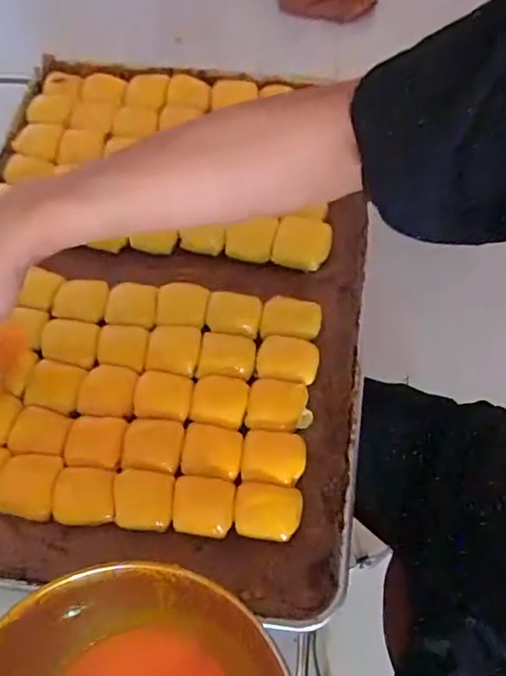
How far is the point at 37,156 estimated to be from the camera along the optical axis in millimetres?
641

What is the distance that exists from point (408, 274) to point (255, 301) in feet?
0.528

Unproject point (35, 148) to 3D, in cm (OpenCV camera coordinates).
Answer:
(-24.0, -19.8, 64.5)

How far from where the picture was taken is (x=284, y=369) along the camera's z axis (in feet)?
1.636

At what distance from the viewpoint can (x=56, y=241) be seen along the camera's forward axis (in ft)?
1.252

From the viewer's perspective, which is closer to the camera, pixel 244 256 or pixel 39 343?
pixel 39 343

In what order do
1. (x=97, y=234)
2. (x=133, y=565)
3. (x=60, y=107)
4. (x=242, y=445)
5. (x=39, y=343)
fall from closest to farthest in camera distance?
(x=133, y=565)
(x=97, y=234)
(x=242, y=445)
(x=39, y=343)
(x=60, y=107)

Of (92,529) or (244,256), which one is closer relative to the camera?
(92,529)

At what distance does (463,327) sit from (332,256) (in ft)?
0.475

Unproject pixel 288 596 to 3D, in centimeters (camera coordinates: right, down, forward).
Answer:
(2.7, 20.2, 39.7)

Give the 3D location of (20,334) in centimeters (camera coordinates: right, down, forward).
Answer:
(-21.7, 0.0, 50.8)

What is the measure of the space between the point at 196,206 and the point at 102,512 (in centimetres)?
24.5

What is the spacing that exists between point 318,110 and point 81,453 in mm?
309

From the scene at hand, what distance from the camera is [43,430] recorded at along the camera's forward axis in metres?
0.460

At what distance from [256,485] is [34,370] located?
0.228 meters

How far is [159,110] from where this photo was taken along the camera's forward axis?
2.251ft

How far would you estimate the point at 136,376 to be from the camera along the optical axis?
1.615ft

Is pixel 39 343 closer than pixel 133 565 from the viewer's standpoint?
No

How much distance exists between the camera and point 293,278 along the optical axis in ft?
1.906

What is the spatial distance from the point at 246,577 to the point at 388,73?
35.3 centimetres

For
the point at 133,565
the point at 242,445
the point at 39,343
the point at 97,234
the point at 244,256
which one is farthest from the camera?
the point at 244,256

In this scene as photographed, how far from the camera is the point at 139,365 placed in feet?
1.640

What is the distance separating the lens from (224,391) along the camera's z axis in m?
0.489
